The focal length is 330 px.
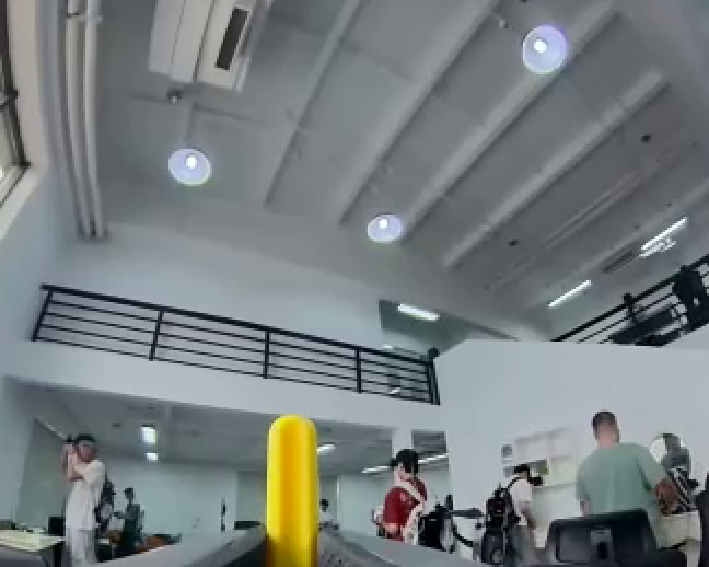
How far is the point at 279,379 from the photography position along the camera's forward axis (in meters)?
4.178

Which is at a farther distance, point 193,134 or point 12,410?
point 193,134

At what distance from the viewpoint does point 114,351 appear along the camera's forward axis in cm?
343.7

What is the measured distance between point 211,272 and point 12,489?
13.798 ft

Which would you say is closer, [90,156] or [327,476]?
[90,156]

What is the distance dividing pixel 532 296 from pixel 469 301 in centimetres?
221.3

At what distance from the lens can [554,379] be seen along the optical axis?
12.543ft

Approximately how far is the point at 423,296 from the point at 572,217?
3.534 meters

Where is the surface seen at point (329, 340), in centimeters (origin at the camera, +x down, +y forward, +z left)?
(86.2, 503.3, 37.8)

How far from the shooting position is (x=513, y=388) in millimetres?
4254

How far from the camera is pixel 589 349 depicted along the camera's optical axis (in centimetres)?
362.2

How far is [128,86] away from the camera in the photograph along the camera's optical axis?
3913 millimetres

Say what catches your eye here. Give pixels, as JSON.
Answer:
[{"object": "screwdriver", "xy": [289, 554]}]

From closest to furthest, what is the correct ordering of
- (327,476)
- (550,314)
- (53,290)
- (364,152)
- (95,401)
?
(53,290) → (95,401) → (364,152) → (327,476) → (550,314)

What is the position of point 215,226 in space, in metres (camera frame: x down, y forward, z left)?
(-1.017, 5.293, 2.254)

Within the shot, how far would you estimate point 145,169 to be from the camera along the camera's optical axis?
195.41 inches

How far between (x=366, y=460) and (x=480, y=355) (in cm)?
407.8

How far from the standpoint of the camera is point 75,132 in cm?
301.9
